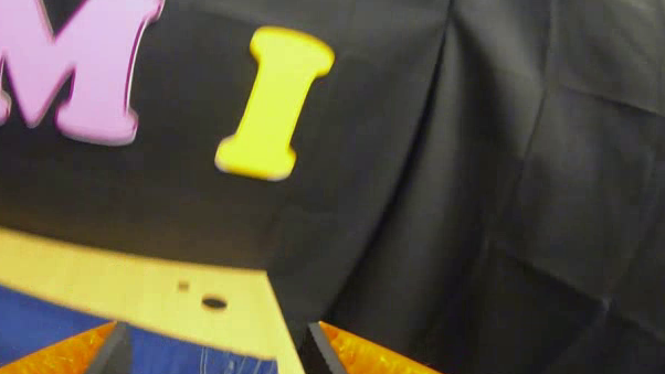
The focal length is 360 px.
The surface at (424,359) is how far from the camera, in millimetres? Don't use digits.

seven hundred one millimetres

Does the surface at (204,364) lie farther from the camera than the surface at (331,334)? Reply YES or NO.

YES

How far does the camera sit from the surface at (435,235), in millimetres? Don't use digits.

seven hundred fifty-one millimetres

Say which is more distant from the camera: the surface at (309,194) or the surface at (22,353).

the surface at (309,194)

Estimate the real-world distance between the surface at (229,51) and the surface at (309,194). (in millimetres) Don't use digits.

three hundred eighty-one millimetres

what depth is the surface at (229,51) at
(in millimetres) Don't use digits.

five hundred forty-six millimetres

